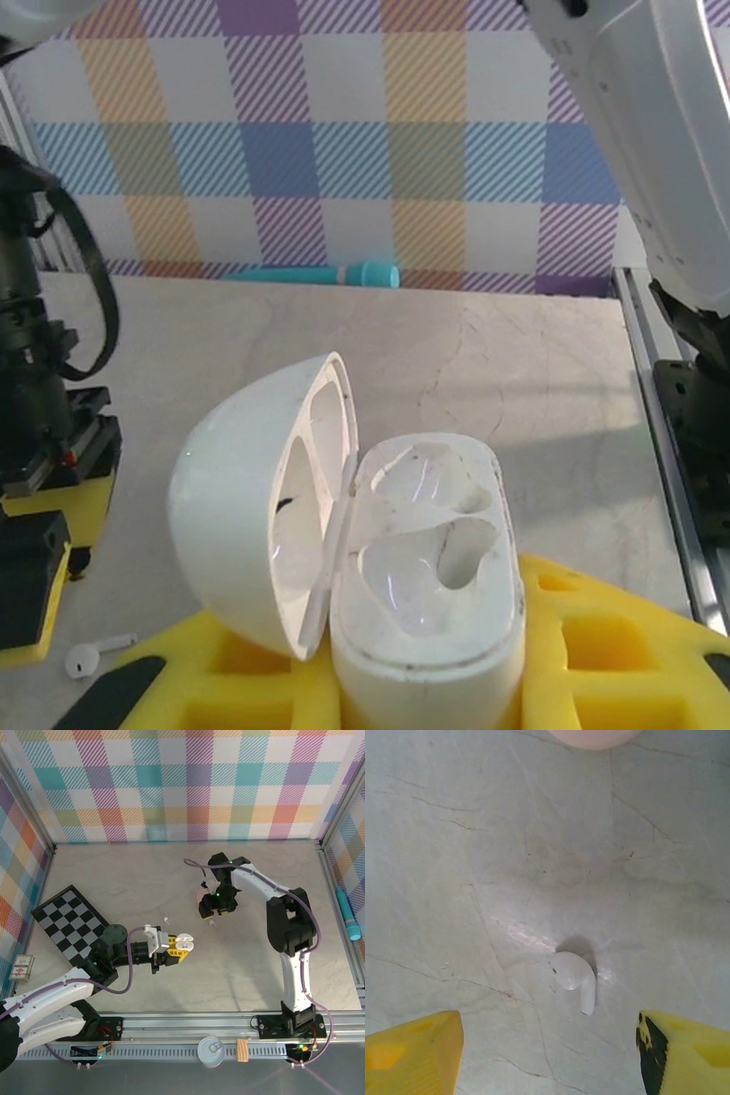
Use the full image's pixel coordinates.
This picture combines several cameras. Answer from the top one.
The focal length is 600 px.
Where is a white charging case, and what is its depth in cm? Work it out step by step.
Pixel: (425, 585)
Edges: (199, 424), (521, 654)
Size in pixels = √((521 − 199)² + (654 − 424)²) = 396 px
Real size ≈ 4.2 cm
Depth = focal length × real size / size in pixels = 600 × 4.2 / 396 = 6.4 cm
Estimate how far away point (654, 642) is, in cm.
6.3
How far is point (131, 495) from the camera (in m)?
0.411
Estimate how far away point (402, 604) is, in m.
0.061
